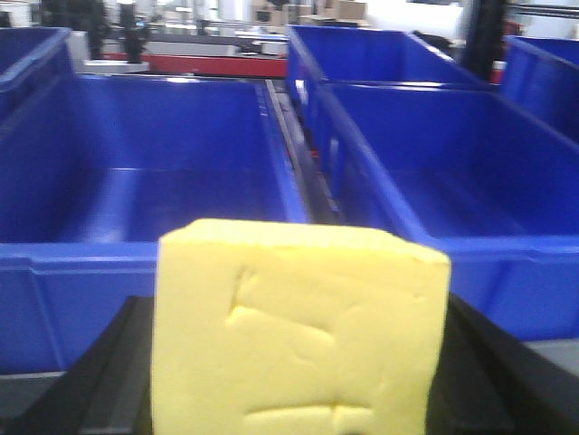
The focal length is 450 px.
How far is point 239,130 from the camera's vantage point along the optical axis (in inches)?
32.71

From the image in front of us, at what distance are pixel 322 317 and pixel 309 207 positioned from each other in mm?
620

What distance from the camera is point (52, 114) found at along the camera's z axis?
707 mm

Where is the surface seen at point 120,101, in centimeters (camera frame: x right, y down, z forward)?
(-29.8, -17.8, 79.7)

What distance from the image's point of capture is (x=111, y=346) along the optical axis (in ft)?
0.30

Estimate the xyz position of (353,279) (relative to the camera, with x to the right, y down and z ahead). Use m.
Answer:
(0.011, 0.014, 0.079)

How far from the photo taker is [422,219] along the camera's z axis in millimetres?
761

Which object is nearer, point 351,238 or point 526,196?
point 351,238

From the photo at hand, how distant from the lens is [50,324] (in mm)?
418

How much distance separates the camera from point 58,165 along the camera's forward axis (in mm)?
714

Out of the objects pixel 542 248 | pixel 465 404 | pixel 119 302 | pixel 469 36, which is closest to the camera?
pixel 465 404

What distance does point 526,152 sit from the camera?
0.75 meters

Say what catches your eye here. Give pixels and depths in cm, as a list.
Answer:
- bright yellow square foam block (298, 317): 7.9 cm

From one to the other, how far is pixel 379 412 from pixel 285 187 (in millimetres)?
434

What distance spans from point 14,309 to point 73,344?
6.4cm

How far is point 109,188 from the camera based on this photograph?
776mm

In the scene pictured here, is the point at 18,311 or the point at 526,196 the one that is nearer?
the point at 18,311

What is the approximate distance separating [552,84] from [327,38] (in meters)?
0.58
